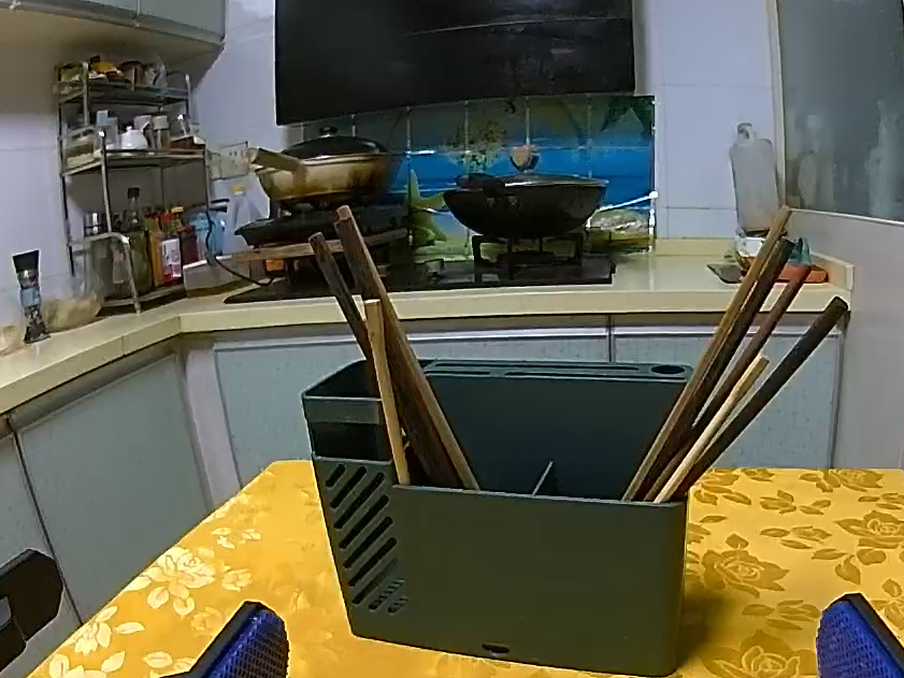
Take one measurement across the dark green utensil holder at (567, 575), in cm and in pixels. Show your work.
True size ~ 17.5 cm
Edge pixels: (487, 656), (498, 362)
Size in the image = sqrt((498 - 487)**2 + (656 - 362)**2) = 294 px
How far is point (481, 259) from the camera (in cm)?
133.0
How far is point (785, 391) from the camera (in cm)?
104.2
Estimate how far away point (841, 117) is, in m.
0.977
